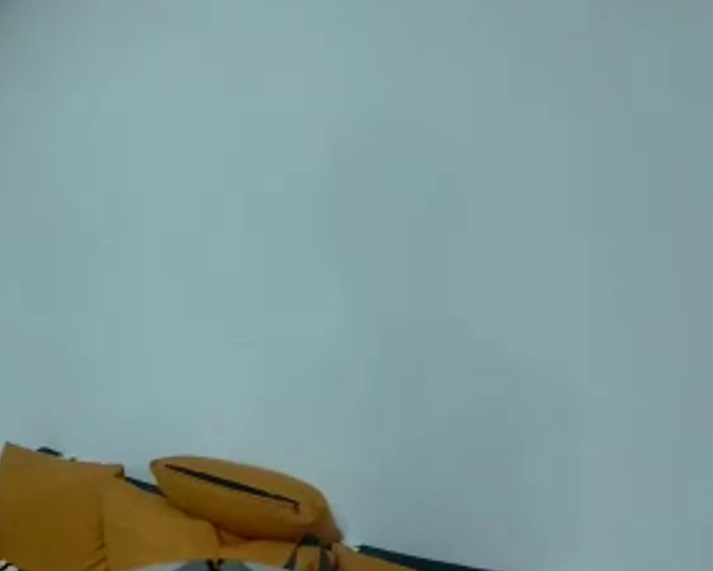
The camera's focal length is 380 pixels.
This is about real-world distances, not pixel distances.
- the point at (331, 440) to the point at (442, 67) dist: 66.4cm.
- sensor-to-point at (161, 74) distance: 77.6cm.
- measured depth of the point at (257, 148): 72.1cm.
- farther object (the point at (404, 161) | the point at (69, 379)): The point at (69, 379).
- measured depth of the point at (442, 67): 65.2cm.
